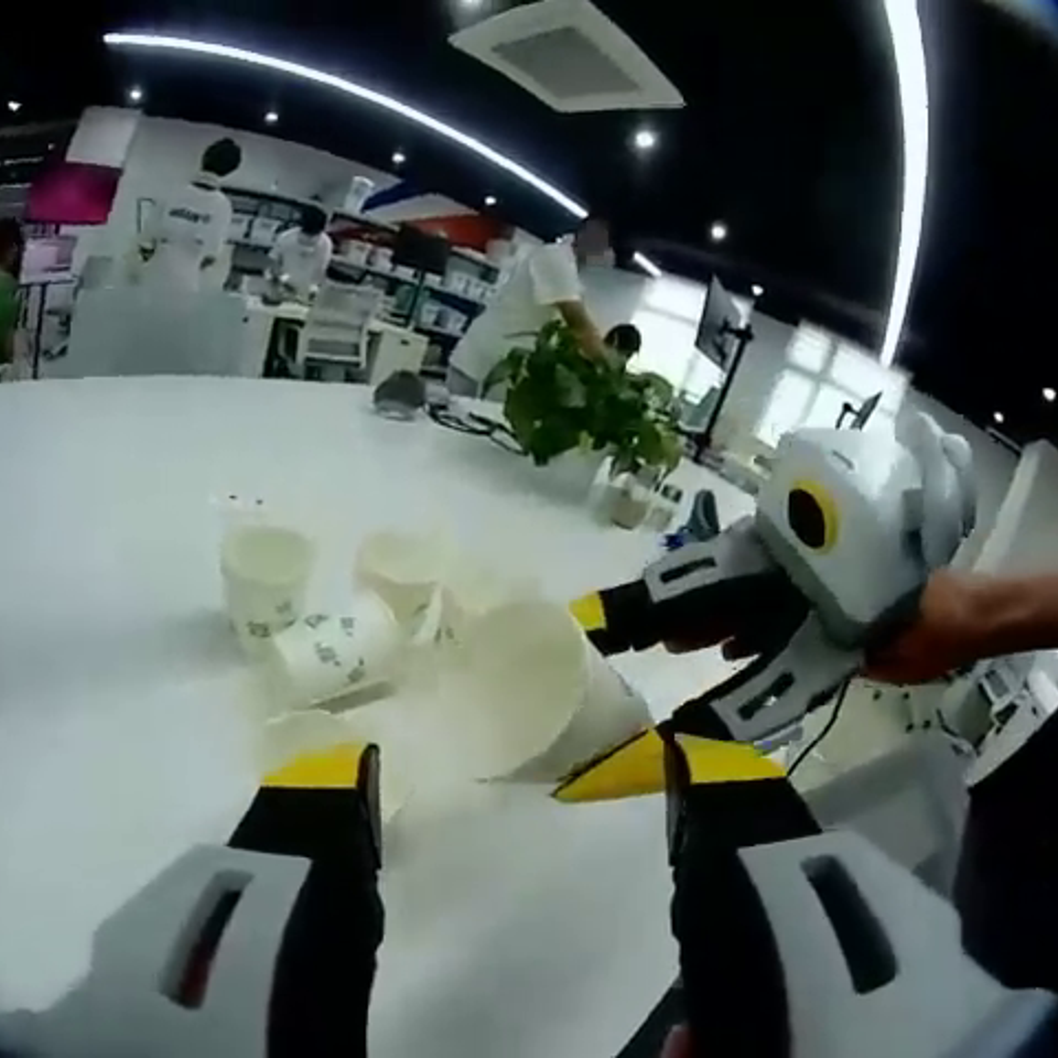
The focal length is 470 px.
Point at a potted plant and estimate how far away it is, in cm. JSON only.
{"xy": [574, 402], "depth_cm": 76.3}
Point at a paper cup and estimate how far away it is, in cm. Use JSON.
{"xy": [265, 563], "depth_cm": 29.0}
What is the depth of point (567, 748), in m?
0.145
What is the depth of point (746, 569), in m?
0.193
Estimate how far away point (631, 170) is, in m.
3.474
